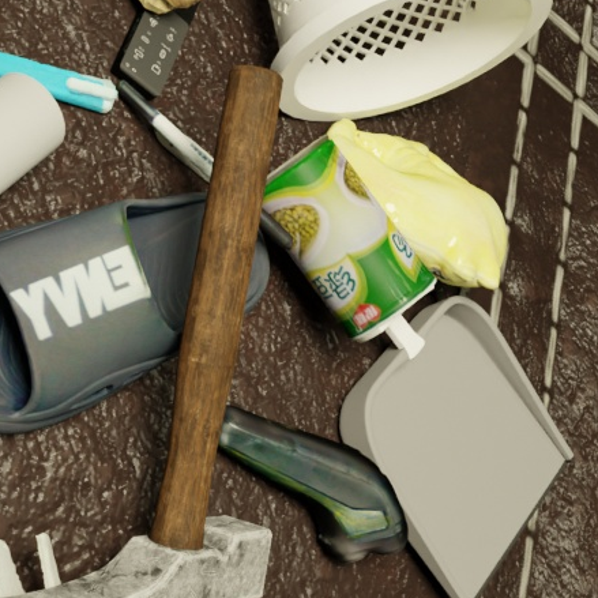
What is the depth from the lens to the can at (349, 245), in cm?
80.1
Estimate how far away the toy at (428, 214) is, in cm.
89.2
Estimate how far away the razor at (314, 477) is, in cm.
77.5
